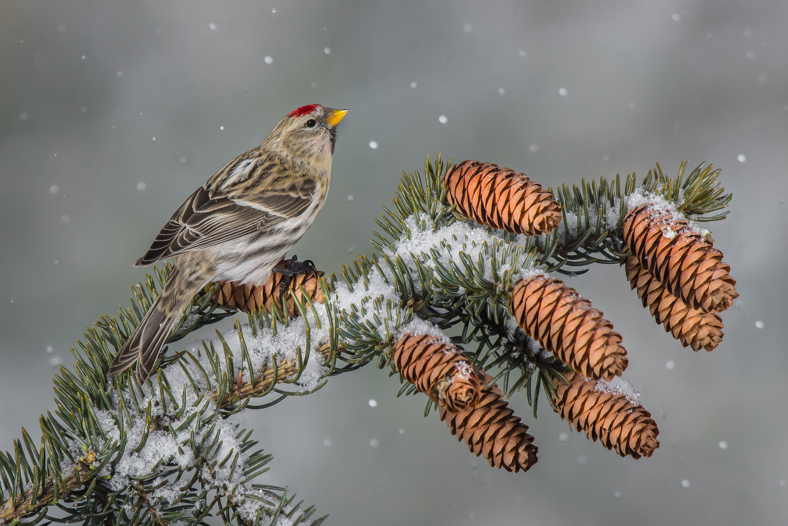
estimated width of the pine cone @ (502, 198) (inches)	0.9
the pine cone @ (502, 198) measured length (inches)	1.8
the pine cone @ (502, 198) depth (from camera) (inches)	10.3
